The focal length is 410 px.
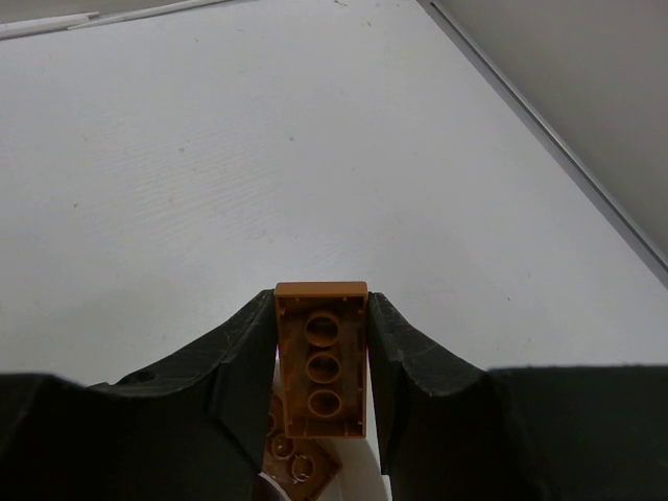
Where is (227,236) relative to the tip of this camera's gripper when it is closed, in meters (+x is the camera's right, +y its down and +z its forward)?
(-0.076, -0.031, 0.154)

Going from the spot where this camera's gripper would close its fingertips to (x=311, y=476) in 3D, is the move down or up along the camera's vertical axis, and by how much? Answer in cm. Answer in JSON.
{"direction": "down", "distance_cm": 10.1}

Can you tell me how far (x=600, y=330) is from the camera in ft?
1.201

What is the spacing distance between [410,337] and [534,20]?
53.1 cm

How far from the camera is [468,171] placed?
1.319ft

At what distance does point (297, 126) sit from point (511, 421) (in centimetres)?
36.0

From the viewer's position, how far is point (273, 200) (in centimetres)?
32.7

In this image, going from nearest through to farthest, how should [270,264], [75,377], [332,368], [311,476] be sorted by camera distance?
1. [332,368]
2. [311,476]
3. [75,377]
4. [270,264]

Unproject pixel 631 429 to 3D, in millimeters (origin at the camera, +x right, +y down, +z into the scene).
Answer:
(22, 13, 30)

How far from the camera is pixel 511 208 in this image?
1.306ft

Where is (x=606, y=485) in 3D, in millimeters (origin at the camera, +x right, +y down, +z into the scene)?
(19, 16, 28)

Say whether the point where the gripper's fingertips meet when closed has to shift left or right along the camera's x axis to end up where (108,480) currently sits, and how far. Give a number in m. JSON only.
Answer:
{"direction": "left", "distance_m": 0.020}

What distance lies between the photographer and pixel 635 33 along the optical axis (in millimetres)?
412

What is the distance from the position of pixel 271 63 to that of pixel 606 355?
0.407 meters

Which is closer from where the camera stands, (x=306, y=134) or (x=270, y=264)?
(x=270, y=264)

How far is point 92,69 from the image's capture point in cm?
33.1

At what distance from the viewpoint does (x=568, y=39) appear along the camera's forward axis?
1.510 feet

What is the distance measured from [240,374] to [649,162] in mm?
527

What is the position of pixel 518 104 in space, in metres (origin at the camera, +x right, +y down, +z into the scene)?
(0.219, -0.183, 0.489)

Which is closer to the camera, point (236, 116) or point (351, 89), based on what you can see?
point (236, 116)

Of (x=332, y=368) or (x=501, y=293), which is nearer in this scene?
(x=332, y=368)

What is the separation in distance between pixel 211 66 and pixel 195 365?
1.167 feet

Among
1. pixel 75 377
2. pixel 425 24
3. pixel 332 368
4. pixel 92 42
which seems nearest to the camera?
pixel 332 368

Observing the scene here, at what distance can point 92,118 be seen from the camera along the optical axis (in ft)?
1.025

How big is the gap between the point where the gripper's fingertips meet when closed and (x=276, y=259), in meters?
0.162

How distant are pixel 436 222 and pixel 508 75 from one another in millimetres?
293

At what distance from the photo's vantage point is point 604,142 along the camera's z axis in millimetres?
473
